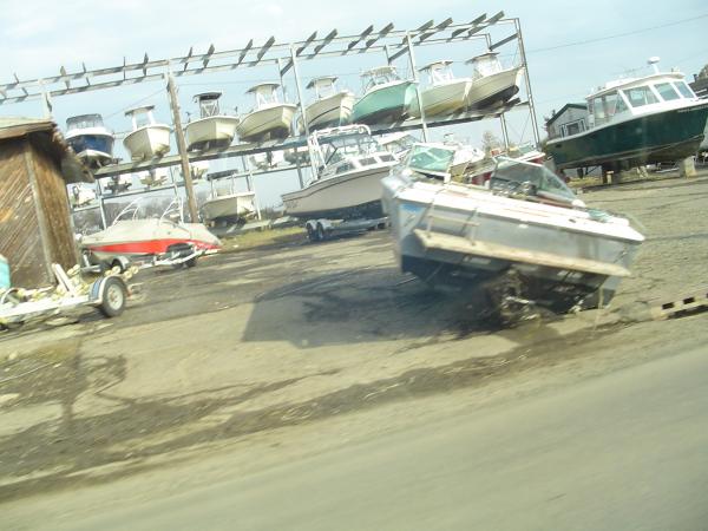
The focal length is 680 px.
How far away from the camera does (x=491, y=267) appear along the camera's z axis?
24.4ft

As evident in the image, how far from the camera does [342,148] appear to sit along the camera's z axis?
2192 cm

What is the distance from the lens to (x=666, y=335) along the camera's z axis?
22.3ft

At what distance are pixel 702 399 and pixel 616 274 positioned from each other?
268 centimetres

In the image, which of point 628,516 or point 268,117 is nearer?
point 628,516

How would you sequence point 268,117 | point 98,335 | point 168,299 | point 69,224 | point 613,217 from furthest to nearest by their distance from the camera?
point 268,117, point 69,224, point 168,299, point 98,335, point 613,217

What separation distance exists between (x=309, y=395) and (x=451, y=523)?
9.58ft

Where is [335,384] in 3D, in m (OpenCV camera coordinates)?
(-0.18, 1.15, 6.57)

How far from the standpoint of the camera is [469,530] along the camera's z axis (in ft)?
11.3

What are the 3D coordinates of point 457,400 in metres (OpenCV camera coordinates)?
(0.88, 1.15, 5.73)

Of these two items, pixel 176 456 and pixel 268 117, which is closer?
pixel 176 456

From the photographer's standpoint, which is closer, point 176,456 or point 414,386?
point 176,456

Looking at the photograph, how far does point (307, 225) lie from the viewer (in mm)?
22422

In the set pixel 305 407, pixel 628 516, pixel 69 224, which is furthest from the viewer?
pixel 69 224

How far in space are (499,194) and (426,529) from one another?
5.41m

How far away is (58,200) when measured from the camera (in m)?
17.2

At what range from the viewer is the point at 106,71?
91.5 ft

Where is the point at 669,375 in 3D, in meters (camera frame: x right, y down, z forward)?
(2.58, 0.90, 5.53)

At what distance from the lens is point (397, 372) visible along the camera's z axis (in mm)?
6723

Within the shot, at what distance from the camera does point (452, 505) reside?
3.77 m

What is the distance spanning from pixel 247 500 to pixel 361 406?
6.12ft

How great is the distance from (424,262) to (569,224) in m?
1.65

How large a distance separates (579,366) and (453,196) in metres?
2.24
